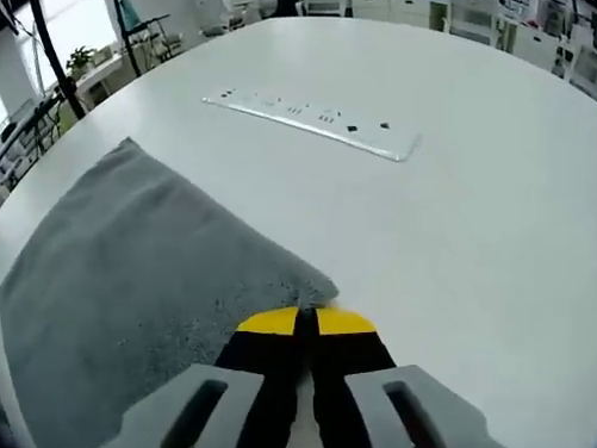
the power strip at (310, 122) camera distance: 24.4 cm
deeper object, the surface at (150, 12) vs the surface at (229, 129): the surface at (150, 12)
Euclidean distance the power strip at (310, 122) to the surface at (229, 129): 9.2 cm
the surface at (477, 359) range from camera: 10.1 cm
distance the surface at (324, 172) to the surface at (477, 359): 17.8 cm
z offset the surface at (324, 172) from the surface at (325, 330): 10.6 cm
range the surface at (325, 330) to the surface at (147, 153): 29.3 cm
